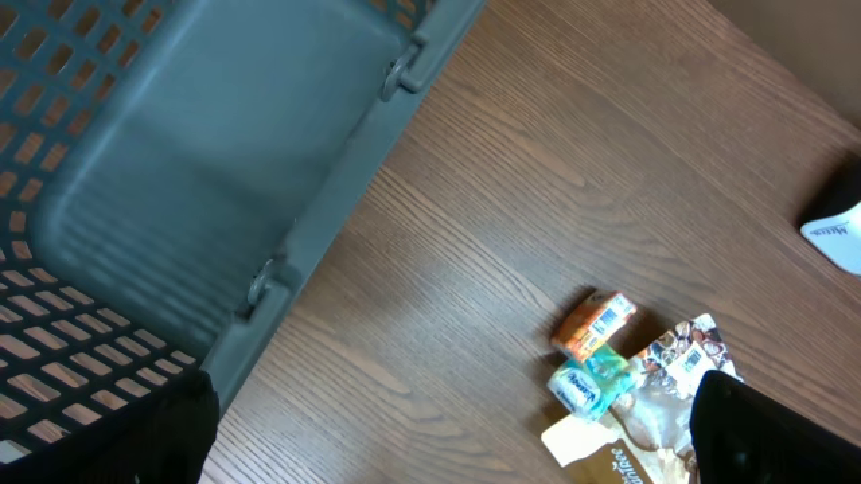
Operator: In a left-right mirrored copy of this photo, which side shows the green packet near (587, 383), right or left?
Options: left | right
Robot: left
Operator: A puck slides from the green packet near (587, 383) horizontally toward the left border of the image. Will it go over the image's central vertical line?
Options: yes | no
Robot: yes
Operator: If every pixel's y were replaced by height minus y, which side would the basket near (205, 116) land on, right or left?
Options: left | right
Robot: left
